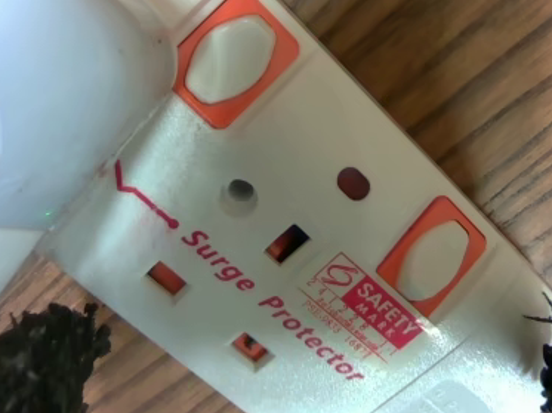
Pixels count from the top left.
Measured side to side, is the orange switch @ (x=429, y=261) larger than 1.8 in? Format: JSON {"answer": false}
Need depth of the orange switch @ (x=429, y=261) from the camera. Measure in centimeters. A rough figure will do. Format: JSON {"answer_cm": 9}
